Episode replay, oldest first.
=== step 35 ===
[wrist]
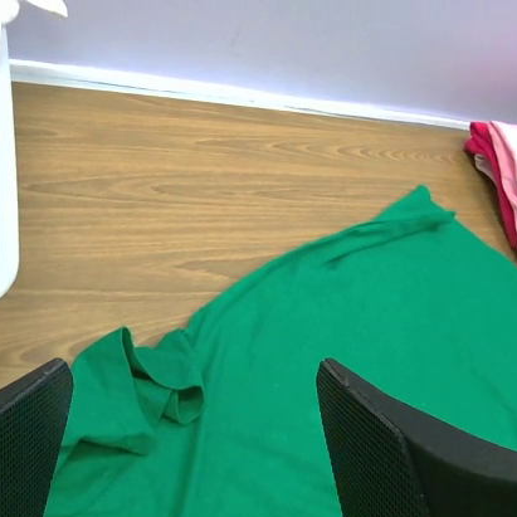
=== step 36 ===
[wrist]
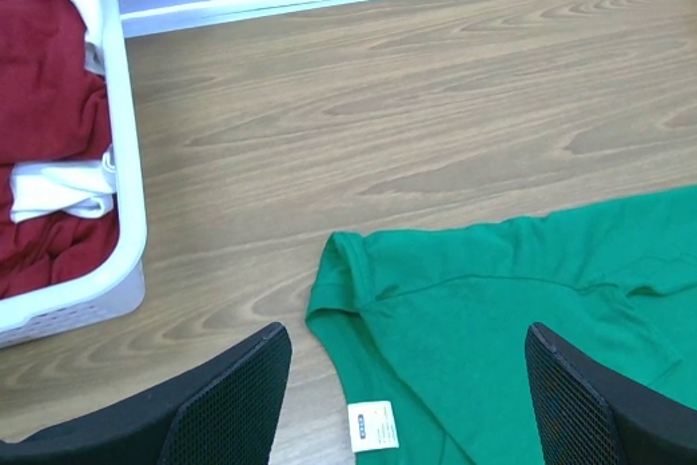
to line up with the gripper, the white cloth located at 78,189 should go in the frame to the right.
